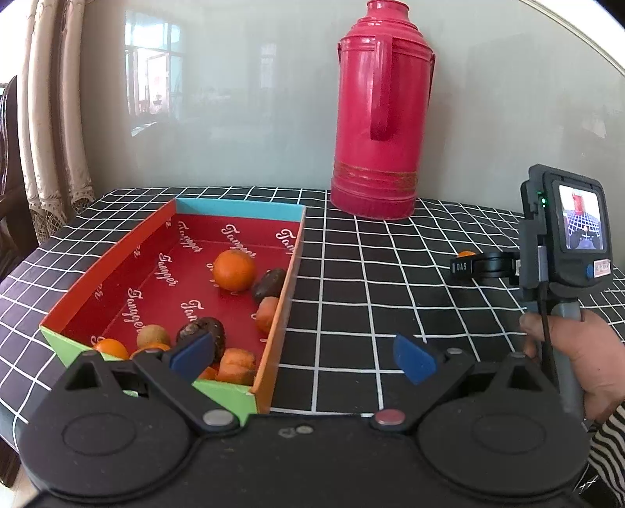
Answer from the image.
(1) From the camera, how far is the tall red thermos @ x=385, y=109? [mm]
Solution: Close to 317mm.
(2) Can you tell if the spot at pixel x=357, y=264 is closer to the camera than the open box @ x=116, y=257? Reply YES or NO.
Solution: NO.
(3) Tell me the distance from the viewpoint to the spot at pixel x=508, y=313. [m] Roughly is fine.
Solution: The depth is 0.25m.
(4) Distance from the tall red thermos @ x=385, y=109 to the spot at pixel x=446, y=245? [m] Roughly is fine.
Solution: Around 0.20m.
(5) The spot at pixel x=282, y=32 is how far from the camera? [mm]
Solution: Approximately 401mm.
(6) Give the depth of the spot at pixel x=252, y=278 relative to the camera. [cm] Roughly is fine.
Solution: The spot at pixel x=252, y=278 sits about 26cm away.
